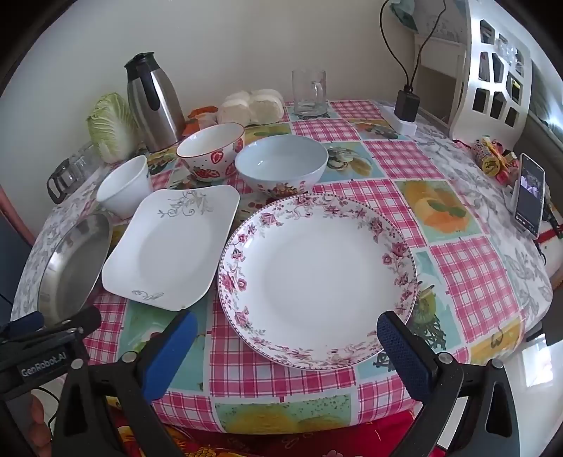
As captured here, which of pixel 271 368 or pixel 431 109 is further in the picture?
pixel 431 109

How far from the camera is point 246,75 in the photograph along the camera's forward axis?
18.67 inches

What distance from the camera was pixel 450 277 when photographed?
0.614 feet

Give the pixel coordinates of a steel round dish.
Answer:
[72, 267]

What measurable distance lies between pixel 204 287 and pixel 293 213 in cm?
12.4

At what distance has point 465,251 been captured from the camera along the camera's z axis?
7.94 inches

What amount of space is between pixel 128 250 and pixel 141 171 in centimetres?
12.5

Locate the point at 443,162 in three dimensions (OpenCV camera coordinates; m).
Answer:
(0.307, -0.166, 0.311)

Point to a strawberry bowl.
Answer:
[211,151]

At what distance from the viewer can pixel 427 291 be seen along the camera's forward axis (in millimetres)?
183

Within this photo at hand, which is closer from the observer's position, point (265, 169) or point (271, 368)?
point (271, 368)

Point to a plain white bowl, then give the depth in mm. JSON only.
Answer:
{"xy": [125, 190], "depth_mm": 252}

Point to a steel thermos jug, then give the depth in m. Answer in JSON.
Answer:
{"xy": [153, 102], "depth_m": 0.316}

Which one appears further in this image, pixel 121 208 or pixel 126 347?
pixel 121 208

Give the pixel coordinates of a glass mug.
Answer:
(310, 93)

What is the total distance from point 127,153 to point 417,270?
0.71 metres

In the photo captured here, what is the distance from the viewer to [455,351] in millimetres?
141

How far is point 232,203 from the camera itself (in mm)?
240

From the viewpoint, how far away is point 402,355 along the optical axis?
73 mm

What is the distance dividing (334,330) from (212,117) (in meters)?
0.52

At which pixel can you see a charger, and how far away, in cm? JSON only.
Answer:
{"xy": [406, 105], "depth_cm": 32.8}

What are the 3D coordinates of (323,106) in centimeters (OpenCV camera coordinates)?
(9.1, -33.9, 43.2)

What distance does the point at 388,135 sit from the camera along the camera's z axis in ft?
1.20
